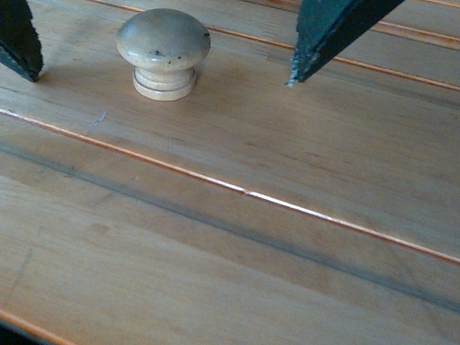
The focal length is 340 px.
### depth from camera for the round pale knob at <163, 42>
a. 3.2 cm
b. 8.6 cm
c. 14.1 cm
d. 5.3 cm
b.

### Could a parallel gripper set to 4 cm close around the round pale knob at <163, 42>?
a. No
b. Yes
b.

